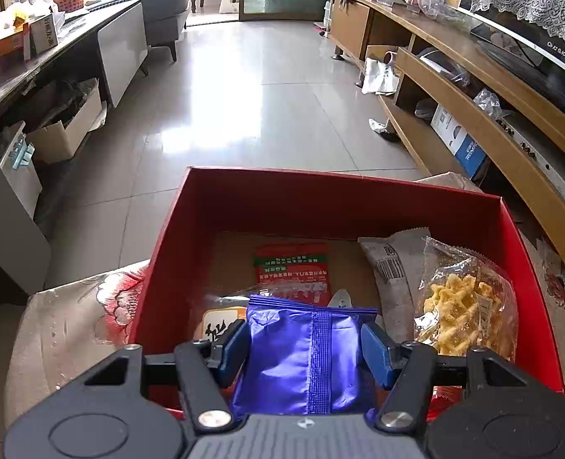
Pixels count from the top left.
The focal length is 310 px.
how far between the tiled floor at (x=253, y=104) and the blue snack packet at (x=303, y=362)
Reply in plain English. Taking depth into account, the tiled floor at (x=253, y=104) and the blue snack packet at (x=303, y=362) are 102.1 cm apart.
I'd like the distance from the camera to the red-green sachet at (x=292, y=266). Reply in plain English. Looking through the camera, the red-green sachet at (x=292, y=266) is about 25.0 cm away.
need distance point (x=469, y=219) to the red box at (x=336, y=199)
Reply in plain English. The actual distance between point (x=469, y=219) and the red box at (x=336, y=199) is close to 12.7 cm.
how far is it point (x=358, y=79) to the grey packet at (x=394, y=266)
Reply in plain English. The segment joining point (x=358, y=79) and the grey packet at (x=394, y=266) has a length of 124.2 cm.
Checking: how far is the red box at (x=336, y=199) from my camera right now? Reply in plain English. The picture puts the red box at (x=336, y=199) at a depth of 24.8 cm.
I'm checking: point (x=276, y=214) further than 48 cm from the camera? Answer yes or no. no
